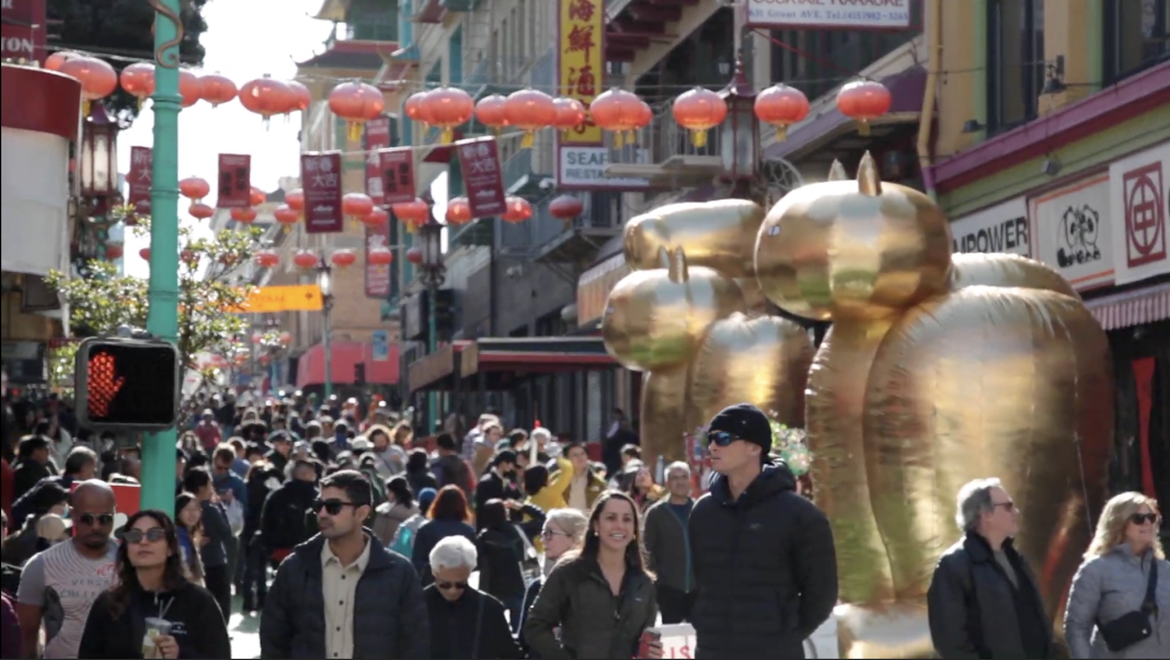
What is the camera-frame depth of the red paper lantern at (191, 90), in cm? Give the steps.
Opposite edges: (185, 69), (188, 106)
Actual span across the view ≈ 35.1 cm
Span in pixels = √((188 - 185)² + (106 - 69)²) = 37 px
Focal length ≈ 2160 px
Depth = focal length · actual span / span in pixels = 2160 · 35.1 / 37 = 2049.1 cm
